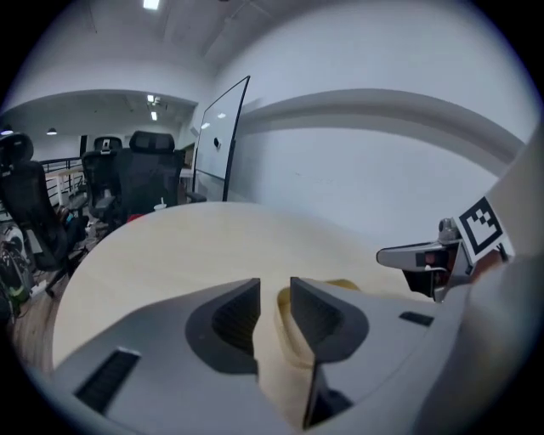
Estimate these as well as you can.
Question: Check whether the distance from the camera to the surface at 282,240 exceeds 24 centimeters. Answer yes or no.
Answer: yes

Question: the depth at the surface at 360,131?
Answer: 55.6 centimeters

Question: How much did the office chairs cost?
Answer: Can't tell from the photo.

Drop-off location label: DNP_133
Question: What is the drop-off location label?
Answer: DNP_133

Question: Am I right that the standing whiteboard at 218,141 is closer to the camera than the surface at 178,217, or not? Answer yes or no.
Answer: no

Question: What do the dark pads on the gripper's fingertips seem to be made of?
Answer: They seem to be made of black rubber or a similar soft plastic.

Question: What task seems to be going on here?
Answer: A gripper seems to be reaching for a yellowish, loop-shaped object on the table.

